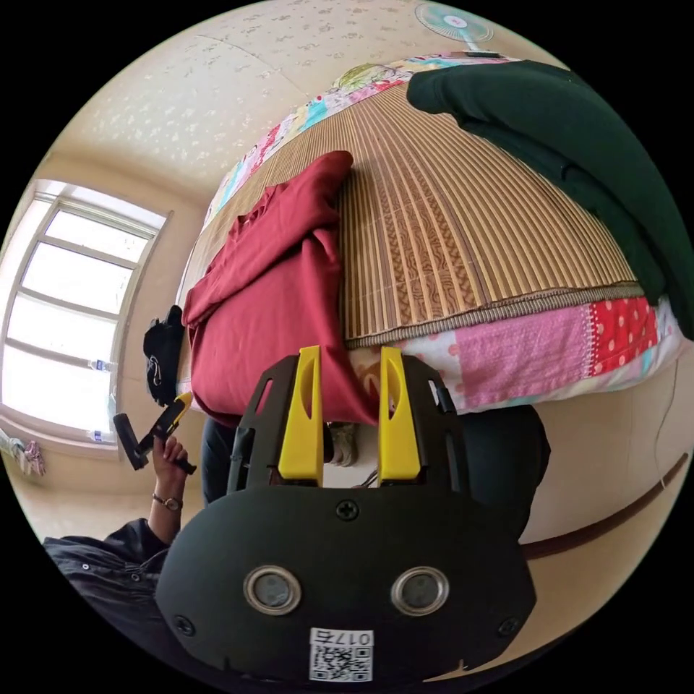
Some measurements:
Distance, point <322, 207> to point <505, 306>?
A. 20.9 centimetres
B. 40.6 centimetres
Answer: A
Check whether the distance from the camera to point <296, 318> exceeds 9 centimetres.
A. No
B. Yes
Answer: B
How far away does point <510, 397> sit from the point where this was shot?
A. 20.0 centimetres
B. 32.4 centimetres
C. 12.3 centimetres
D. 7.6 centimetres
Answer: C
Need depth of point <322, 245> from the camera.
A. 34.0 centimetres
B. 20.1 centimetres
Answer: B
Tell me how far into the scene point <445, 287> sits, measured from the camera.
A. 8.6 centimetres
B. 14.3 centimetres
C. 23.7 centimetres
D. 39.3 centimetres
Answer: B
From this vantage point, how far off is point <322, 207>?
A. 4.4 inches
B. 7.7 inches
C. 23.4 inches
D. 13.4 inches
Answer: B
